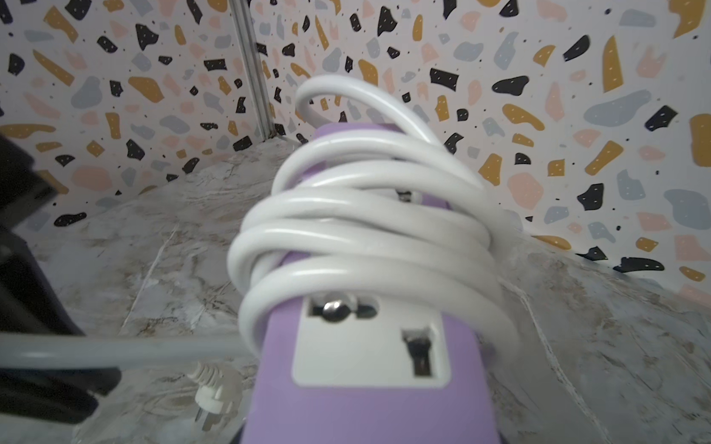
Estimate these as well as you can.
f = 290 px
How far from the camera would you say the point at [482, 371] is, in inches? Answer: ~2.2 inches
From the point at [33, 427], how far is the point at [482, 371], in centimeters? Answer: ~45.0 centimeters
